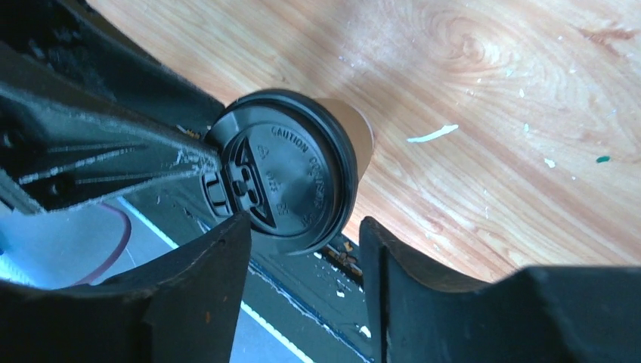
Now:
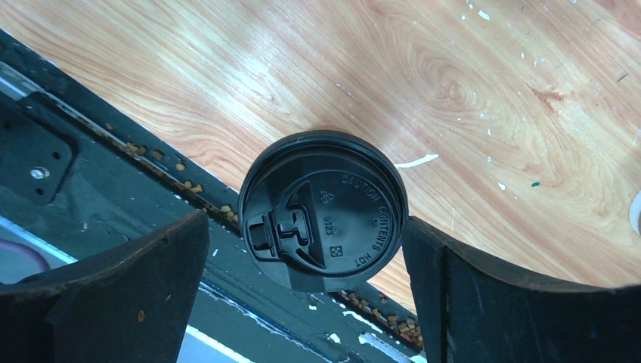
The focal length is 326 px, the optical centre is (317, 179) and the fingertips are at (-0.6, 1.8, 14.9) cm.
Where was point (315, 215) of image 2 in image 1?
[258, 171]
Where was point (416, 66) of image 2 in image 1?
[419, 25]
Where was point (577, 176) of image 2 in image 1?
out of view
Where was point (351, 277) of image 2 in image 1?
[299, 238]
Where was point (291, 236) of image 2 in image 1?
[244, 193]
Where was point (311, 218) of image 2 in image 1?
[257, 175]
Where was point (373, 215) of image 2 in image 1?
[310, 170]
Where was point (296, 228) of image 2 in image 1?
[247, 185]
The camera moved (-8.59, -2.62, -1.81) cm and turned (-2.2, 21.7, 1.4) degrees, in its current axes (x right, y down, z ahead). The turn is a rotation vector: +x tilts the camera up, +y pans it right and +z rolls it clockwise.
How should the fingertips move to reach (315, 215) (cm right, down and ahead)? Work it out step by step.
Match in image 1: (258, 171)
Lens distortion: small
Corrected for the turn = (258, 171) rotated by (2.2, -21.7, -1.4) degrees = (113, 159)
Parallax in x = 113 - 315 = -202 px
Pixels from centre = 113 - 317 = -204 px
Depth = (focal length × move right - pixels from centre × move ahead) / parallax = (326 × (-8.59) - (-204) × (-1.81)) / (-202) = (-2800.34 - 369.24) / (-202) = -3169.58 / (-202) = 15.7 cm
Right of the camera = (x - centre x) × depth / focal length = (315 - 317) × 15.7 / 326 = -0.1 cm
Down from the camera = (y - centre y) × depth / focal length = (215 - 179) × 15.7 / 326 = 1.7 cm
From the fingertips = (right, down, depth) - fingertips = (-0.1, 1.7, 15.7) - (-0.6, 1.8, 14.9) = (0.5, -0.1, 0.8) cm
Would closing now pinch that exact spot? maybe
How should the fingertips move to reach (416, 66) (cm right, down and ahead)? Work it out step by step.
Match in image 1: (419, 25)
Lens distortion: small
Corrected for the turn = (419, 25) rotated by (2.2, -21.7, -1.4) degrees = (289, 15)
Parallax in x = 289 - 416 = -127 px
Pixels from centre = 289 - 317 = -28 px
Depth = (focal length × move right - pixels from centre × move ahead) / parallax = (326 × (-8.59) - (-28) × (-1.81)) / (-127) = (-2800.34 - 50.68) / (-127) = -2851.02 / (-127) = 22.4 cm
Right of the camera = (x - centre x) × depth / focal length = (416 - 317) × 22.4 / 326 = 6.8 cm
Down from the camera = (y - centre y) × depth / focal length = (66 - 179) × 22.4 / 326 = -7.8 cm
From the fingertips = (right, down, depth) - fingertips = (6.8, -7.8, 22.4) - (-0.6, 1.8, 14.9) = (7.4, -9.6, 7.5) cm
Would closing now pinch that exact spot? no
